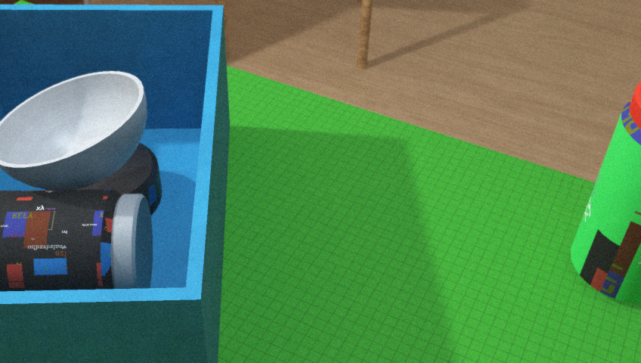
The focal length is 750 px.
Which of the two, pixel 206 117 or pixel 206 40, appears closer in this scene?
pixel 206 117

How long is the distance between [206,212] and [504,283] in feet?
0.797

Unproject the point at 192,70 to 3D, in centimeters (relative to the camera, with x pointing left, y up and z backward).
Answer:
(10.7, 9.3, -62.8)

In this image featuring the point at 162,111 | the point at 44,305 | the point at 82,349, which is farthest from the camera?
the point at 162,111

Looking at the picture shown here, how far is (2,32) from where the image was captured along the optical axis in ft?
1.947

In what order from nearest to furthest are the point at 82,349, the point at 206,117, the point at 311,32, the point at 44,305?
the point at 44,305 < the point at 82,349 < the point at 206,117 < the point at 311,32

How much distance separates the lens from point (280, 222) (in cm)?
58.7

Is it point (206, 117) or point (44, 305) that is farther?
point (206, 117)

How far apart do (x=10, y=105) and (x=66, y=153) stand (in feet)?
0.459

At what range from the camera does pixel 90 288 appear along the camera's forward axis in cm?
46.5

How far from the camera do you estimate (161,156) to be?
0.638 metres

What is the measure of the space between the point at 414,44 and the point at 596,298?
169.9cm

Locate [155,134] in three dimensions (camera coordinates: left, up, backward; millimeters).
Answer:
(145, 42, -660)

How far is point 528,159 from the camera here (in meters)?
1.795

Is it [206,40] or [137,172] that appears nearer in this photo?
[137,172]

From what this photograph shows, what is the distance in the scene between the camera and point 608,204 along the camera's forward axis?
0.502 meters

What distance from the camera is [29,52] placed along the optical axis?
1.992ft

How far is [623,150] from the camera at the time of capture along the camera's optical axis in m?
0.477

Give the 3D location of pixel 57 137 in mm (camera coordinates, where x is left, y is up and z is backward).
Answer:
(190, 32, -542)

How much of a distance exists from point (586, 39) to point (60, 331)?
2.116 m

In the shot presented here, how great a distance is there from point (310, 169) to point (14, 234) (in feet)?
0.838

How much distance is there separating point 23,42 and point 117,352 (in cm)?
31.3

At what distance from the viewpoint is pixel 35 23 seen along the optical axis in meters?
0.590
